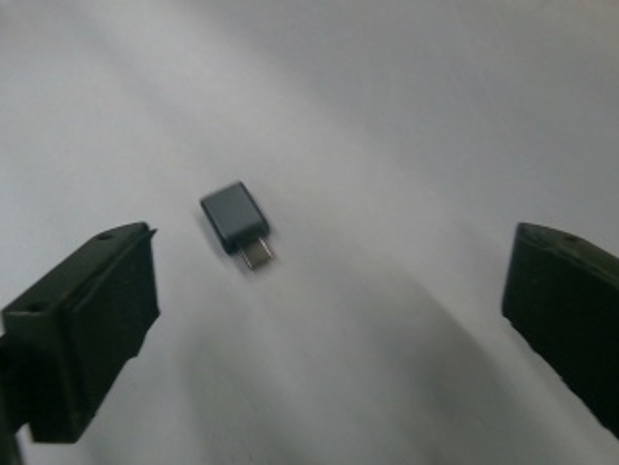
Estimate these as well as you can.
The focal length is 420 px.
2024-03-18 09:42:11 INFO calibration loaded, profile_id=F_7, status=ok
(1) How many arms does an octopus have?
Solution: Eight arms
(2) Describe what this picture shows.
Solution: A small dark grey adapter with a metal connector lies on a plain pale surface, with two black gripper fingers at the left and right edges.
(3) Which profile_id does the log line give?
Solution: F_7
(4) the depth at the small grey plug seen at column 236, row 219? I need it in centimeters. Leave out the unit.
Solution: 12.2
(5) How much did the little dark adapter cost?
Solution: Can't tell from the photo.
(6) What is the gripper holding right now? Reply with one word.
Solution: Nothing
